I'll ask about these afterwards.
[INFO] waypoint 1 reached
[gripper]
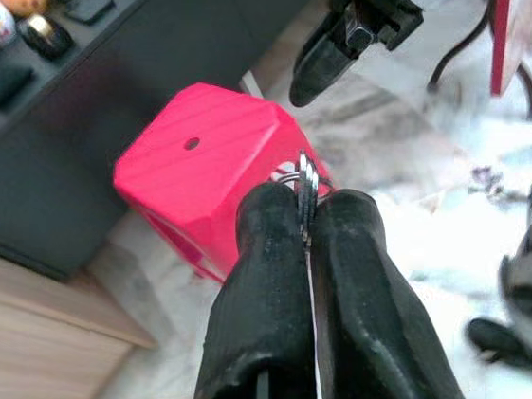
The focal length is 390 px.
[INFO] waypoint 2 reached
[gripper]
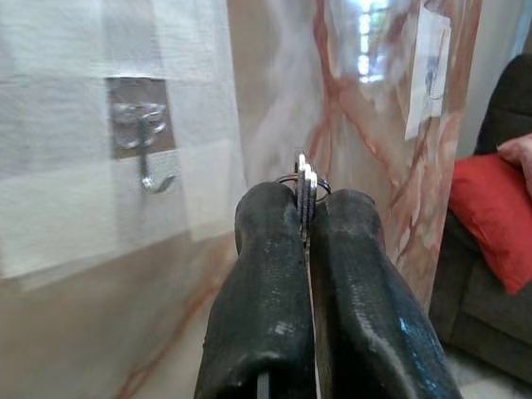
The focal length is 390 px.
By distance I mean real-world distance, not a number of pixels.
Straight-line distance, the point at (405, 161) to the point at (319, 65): 169 mm.
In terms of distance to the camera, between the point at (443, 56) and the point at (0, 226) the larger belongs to the point at (443, 56).
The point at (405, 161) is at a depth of 332 mm.
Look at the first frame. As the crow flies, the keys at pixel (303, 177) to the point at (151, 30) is 860 mm.
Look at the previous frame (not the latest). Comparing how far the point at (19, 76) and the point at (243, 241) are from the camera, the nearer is the point at (243, 241).
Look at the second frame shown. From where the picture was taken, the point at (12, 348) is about 112 mm away.
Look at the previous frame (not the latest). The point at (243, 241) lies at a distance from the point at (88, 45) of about 828 mm.
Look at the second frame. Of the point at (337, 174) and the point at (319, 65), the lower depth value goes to the point at (319, 65).
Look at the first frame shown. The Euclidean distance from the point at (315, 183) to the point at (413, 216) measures 895 mm.
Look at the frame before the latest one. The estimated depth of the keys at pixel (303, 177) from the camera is 95 mm.
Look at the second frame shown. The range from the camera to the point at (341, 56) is 210 mm.
